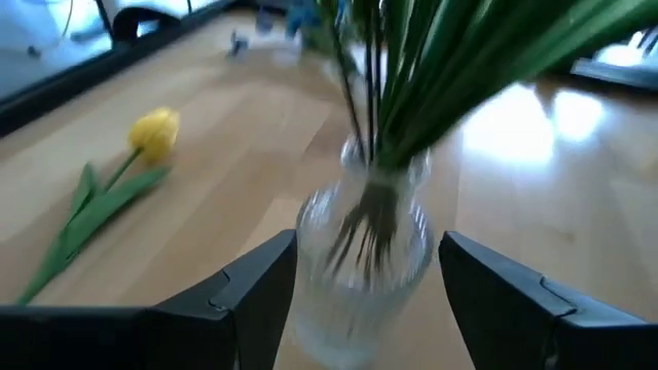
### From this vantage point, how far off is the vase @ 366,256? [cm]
12.3 cm

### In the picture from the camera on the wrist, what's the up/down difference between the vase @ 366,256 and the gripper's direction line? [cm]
Down 1.0 cm

